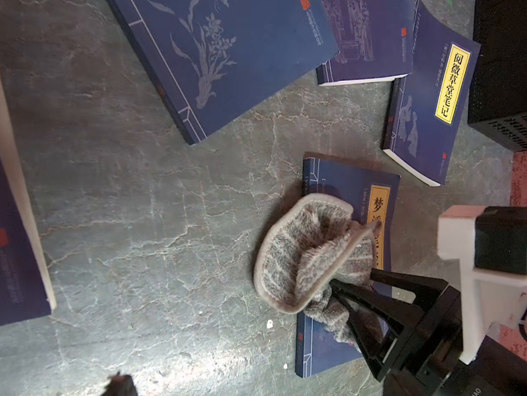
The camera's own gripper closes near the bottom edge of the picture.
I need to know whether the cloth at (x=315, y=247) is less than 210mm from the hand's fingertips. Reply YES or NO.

YES

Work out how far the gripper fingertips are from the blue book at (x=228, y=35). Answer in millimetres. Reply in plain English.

The blue book at (x=228, y=35) sits 196mm from the gripper's fingertips.

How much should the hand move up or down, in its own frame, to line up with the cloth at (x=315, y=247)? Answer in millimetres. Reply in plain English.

The TCP, moving up or down in the gripper frame to center on the cloth at (x=315, y=247), needs to go 41mm down.

